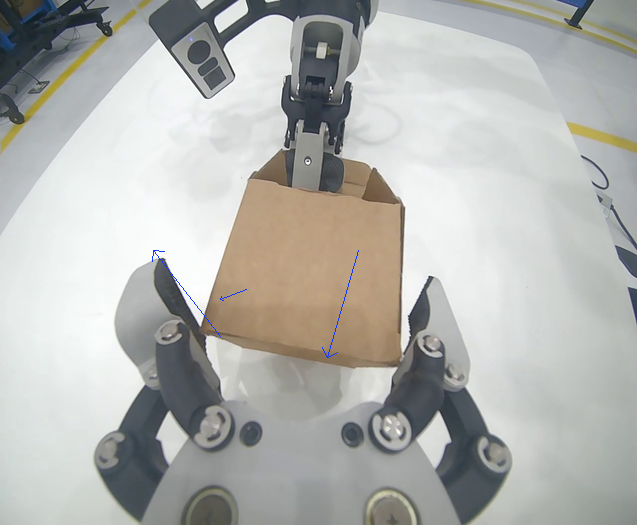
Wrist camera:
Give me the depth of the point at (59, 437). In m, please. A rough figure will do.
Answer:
Estimated at 0.14 metres.
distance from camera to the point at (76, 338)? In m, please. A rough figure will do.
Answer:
Somewhere near 0.16 metres.
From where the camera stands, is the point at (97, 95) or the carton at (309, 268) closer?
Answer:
That's the carton at (309, 268).
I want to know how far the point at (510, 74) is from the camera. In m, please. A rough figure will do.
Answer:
The camera is 0.33 metres from the point at (510, 74).
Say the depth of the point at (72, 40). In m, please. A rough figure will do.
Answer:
Estimated at 1.56 metres.
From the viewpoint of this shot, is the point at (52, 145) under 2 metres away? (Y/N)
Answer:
Y.
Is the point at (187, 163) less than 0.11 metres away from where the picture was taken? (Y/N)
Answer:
N.
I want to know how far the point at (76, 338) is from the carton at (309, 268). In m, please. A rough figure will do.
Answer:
My estimate is 0.18 metres.
